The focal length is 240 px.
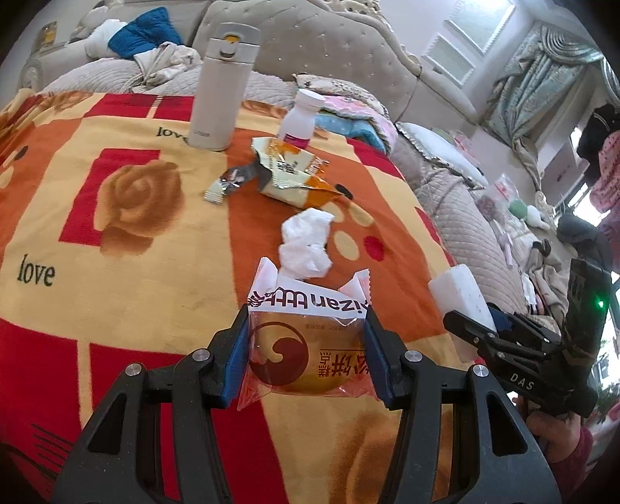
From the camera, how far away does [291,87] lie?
3.349 feet

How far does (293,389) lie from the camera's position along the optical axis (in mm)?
97

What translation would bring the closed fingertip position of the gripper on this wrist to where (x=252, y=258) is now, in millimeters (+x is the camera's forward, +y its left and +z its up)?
(79, 48, 31)

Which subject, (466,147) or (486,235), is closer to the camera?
(486,235)

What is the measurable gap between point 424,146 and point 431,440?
1.574m

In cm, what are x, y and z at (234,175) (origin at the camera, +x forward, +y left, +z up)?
(23.6, 7.6, 8.3)

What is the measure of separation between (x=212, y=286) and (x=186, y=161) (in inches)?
6.76

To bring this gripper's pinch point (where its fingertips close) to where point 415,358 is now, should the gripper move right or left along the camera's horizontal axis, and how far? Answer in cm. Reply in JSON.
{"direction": "right", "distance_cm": 4.0}

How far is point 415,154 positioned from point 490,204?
0.551 m

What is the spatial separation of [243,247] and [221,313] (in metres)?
0.067

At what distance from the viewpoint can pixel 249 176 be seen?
0.252m

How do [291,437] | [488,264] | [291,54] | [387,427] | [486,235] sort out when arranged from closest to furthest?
[291,437] < [387,427] < [488,264] < [486,235] < [291,54]

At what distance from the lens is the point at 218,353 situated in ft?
0.258

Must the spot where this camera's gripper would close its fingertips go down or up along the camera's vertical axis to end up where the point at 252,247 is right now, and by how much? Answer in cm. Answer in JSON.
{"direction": "up", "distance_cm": 4.1}

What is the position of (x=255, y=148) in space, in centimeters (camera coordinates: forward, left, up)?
(23.7, 5.5, 11.4)

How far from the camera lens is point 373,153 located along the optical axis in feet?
1.661

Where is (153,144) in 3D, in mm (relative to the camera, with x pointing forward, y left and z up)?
(244, 202, 145)

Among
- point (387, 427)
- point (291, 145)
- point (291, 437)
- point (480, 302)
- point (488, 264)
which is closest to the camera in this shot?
point (291, 437)

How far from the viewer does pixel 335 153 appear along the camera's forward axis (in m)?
0.415

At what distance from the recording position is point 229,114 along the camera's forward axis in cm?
25.5

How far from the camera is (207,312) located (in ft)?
0.540

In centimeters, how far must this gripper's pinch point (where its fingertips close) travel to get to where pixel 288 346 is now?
3.4

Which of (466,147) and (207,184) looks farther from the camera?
(466,147)

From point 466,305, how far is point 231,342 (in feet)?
0.625

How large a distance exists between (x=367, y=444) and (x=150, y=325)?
0.624 ft

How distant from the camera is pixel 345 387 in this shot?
9.8 centimetres

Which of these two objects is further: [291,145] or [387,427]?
[291,145]
